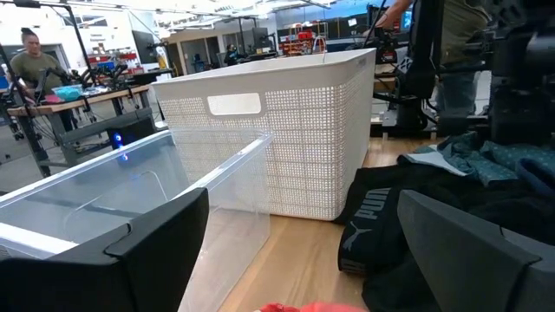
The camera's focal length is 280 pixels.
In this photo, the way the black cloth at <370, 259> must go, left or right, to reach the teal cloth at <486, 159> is right.
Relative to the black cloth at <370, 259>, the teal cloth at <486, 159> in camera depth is farther.
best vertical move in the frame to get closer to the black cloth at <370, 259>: down
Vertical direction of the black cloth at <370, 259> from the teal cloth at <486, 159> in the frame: down
